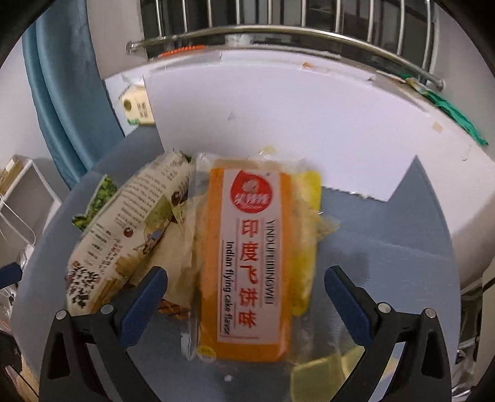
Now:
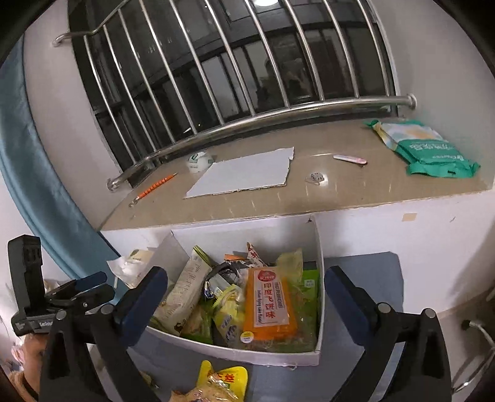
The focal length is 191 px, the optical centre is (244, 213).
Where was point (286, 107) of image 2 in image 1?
[335, 32]
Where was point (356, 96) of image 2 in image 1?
[397, 54]
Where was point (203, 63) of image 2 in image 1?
out of view
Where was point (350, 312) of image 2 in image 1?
on the gripper
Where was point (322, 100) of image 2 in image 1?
[368, 42]
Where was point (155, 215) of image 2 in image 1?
[191, 53]
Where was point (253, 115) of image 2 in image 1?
[302, 26]
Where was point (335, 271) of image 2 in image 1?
on the gripper
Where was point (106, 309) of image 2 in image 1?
on the gripper
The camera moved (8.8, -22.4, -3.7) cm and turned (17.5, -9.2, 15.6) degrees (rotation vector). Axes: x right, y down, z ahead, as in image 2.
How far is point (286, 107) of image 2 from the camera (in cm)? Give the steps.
Same point in image 1: (335, 32)
Lens distortion: too large to triangulate
Depth by eye ≈ 56.1 cm
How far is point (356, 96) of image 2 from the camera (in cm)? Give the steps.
Same point in image 1: (397, 54)
Lens distortion: too large to triangulate
Depth by eye ≈ 46.1 cm
